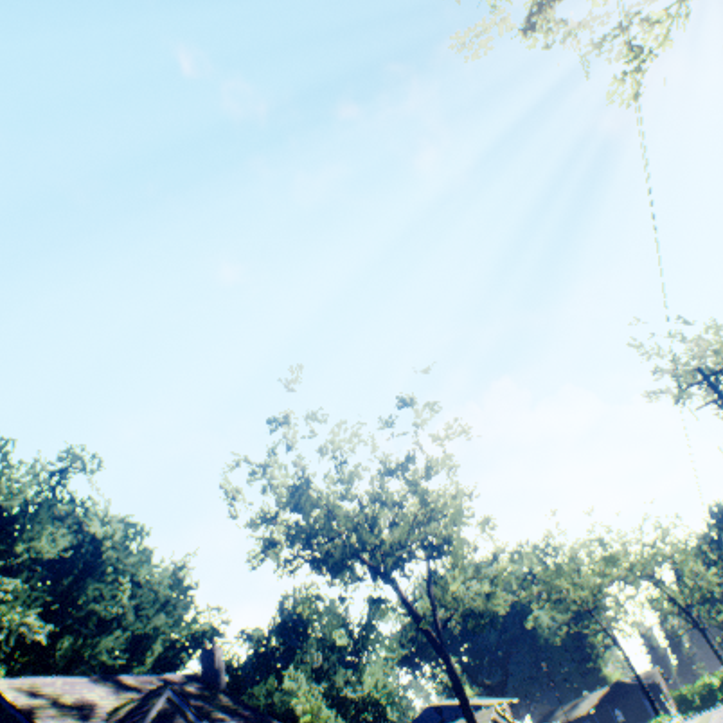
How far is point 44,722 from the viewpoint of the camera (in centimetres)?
2097

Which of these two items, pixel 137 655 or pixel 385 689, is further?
pixel 385 689

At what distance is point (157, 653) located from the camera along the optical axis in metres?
60.9

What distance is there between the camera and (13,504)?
4845 centimetres

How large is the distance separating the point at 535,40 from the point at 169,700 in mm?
24985

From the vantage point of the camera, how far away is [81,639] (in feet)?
171

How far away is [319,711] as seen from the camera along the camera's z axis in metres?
67.2

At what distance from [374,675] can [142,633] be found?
30.5m

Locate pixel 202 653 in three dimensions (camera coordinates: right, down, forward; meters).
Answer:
(-8.17, 14.98, 31.33)

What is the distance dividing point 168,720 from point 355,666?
66.4 meters

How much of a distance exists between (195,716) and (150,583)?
137 ft

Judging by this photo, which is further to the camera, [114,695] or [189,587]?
[189,587]

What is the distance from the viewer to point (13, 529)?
1893 inches

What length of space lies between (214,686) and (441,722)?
1816 inches

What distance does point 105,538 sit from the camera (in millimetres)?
58089

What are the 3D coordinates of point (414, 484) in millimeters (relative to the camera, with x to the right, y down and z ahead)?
(3028, 6687, 32460)

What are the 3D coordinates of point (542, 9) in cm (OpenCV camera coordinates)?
(391, -760, 1175)

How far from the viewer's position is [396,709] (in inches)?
3160

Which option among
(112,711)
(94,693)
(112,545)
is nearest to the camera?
(112,711)

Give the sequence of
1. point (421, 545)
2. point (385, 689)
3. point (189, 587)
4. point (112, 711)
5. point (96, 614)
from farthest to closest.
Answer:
point (385, 689)
point (189, 587)
point (96, 614)
point (421, 545)
point (112, 711)

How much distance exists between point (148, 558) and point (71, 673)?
10266 millimetres

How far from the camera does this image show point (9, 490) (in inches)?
1892
